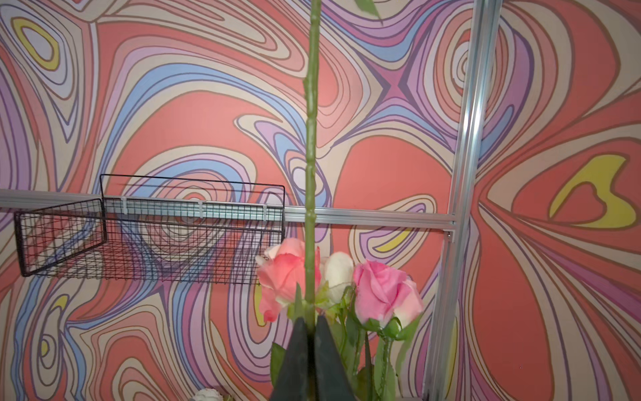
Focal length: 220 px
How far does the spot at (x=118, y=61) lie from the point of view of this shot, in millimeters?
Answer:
471
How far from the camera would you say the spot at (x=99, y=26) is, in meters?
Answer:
0.461
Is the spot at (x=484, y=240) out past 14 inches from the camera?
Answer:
yes
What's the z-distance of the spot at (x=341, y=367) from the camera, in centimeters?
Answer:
6.6
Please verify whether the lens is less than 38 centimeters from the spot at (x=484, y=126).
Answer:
no
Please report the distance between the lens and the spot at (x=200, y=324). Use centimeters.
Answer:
54.1
